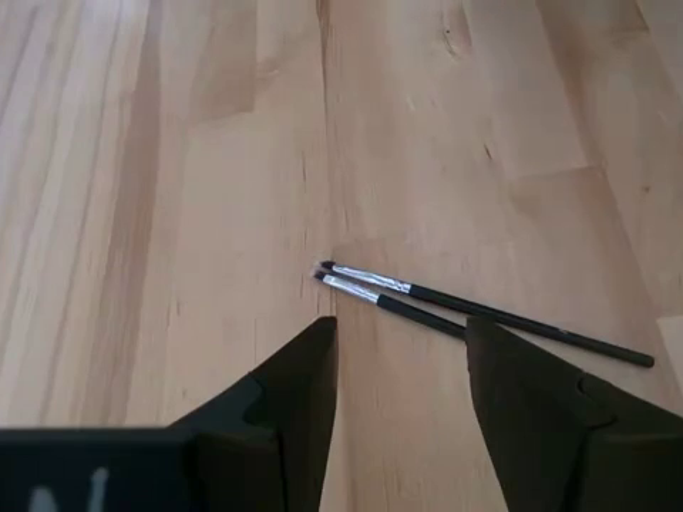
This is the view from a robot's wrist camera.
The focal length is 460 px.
**Question:** what depth is the spot at (475, 188) at
Answer in a sentence.
**Answer:** The range from the camera to the spot at (475, 188) is 23.3 cm.

**Question:** Estimate the distance between the camera and the spot at (579, 283). Answer in a sentence.
**Answer:** The camera is separated from the spot at (579, 283) by 20.1 cm.

**Question:** Given 10 cm, is the spot at (359, 130) nearer the camera than that? (Y/N)
**Answer:** N

